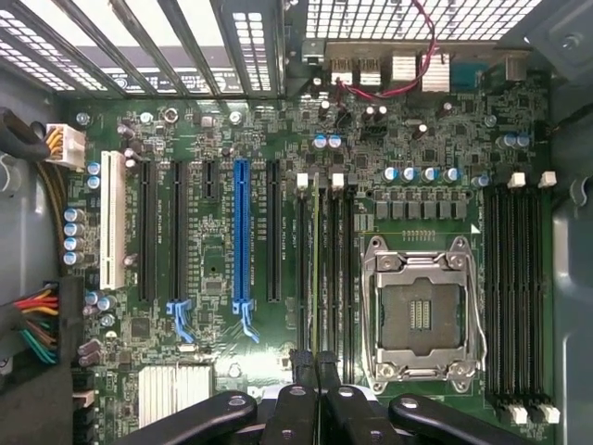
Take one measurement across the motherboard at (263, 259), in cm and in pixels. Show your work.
True size ≈ 31.7 cm
Endpoints: (69, 260), (550, 258)
Apparent size = √((550 - 69)² + (260 - 258)²) = 481 px
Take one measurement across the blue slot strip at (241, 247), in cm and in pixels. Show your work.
True size ≈ 10.9 cm
Endpoints: (237, 160), (245, 334)
Apparent size = √((245 - 237)² + (334 - 160)²) = 174 px
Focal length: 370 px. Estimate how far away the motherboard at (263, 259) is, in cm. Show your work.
Distance = focal length × true size / apparent size = 370 × 31.7 / 481 = 24.4 cm
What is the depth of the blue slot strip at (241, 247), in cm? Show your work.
Distance = focal length × true size / apparent size = 370 × 10.9 / 174 = 23.2 cm
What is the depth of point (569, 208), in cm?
23.7
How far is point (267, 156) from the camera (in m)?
0.24
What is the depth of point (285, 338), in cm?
24.0
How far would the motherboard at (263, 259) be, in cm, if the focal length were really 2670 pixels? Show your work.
Distance = focal length × true size / apparent size = 2670 × 31.7 / 481 = 176.0 cm
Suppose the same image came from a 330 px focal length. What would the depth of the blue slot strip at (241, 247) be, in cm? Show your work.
Distance = focal length × true size / apparent size = 330 × 10.9 / 174 = 20.7 cm
